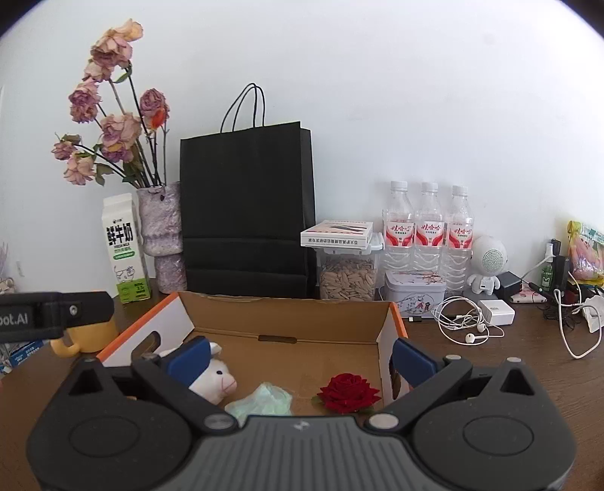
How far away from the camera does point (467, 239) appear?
476 millimetres

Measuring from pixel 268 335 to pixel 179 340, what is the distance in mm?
140

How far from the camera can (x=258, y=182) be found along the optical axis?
0.465 metres

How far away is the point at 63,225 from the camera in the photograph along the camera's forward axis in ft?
2.454

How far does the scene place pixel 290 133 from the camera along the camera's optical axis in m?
0.416

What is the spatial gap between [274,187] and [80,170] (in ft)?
1.338

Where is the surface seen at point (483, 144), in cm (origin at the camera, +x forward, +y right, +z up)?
(45.0, 37.4, 26.6)

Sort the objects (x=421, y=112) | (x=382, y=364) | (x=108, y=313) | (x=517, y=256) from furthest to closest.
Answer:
(x=517, y=256), (x=421, y=112), (x=382, y=364), (x=108, y=313)

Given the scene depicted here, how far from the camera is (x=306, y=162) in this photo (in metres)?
0.459

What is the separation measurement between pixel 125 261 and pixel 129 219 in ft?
0.297

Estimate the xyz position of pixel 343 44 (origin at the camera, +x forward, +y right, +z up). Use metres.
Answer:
(0.436, 0.086, 0.477)

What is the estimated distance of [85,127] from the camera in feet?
1.975

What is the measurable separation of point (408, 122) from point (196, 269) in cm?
52.5

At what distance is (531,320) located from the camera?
40.3 centimetres

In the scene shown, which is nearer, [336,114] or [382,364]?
[382,364]

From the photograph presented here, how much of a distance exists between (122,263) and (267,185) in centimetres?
35.5

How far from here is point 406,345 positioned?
0.376 ft

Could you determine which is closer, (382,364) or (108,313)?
(108,313)

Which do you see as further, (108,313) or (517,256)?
(517,256)

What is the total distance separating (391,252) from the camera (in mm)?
517

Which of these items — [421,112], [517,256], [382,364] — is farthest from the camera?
[517,256]

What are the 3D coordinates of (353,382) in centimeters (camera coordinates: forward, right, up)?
(27.8, 5.4, -11.5)

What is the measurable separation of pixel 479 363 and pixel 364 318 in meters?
0.184
